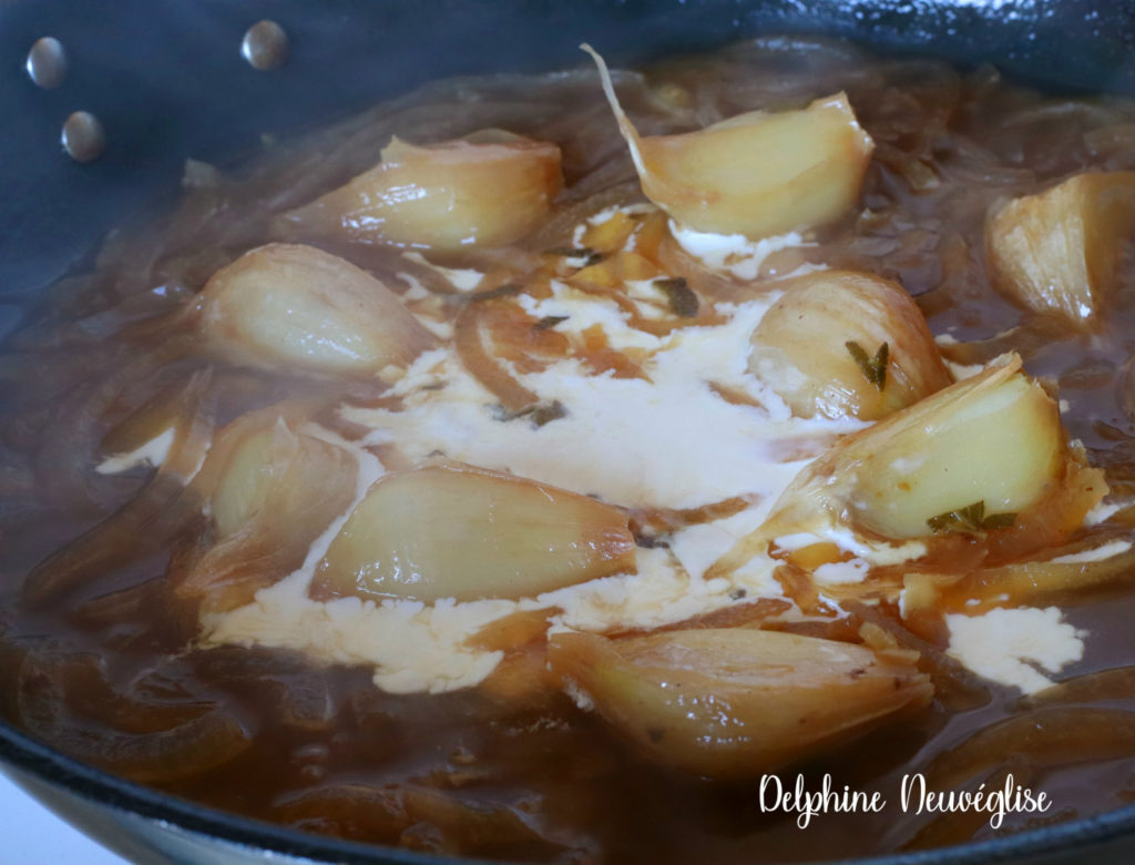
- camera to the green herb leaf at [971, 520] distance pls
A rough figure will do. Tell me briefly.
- It's roughly 0.23 metres from the lens.
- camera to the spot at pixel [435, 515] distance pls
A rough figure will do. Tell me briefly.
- It's roughly 0.22 metres from the lens.
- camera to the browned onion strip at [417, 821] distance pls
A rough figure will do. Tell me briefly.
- It's roughly 0.20 metres from the lens.
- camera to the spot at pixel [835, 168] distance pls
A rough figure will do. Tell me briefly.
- It's roughly 0.29 metres from the lens.
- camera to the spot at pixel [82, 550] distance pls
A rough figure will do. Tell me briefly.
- It's roughly 0.23 metres from the lens.
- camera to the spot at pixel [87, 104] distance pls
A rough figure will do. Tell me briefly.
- It's roughly 0.29 metres from the lens.
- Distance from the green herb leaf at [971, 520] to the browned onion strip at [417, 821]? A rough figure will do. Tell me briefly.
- Close to 0.08 metres.
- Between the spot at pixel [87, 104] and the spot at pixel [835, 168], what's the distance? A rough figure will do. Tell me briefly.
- The distance is about 0.12 metres.
